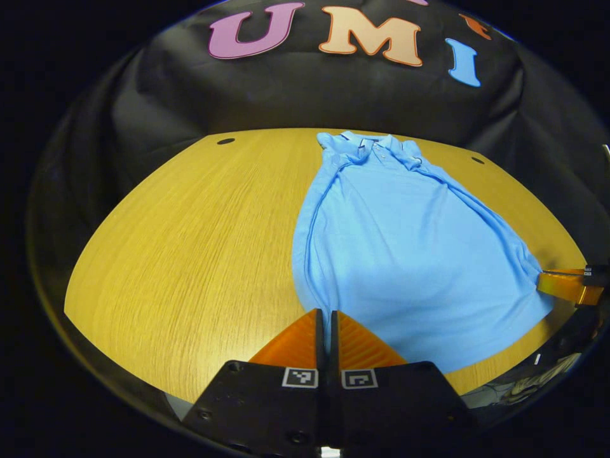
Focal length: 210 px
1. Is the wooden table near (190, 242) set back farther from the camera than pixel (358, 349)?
yes
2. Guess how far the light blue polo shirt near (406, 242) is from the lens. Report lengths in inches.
7.8 inches
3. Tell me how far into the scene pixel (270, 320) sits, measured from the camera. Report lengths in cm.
14.6 centimeters
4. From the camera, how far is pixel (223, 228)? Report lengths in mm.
224 millimeters
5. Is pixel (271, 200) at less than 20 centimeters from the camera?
no
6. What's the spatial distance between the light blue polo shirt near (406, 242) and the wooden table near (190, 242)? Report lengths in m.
0.241 meters
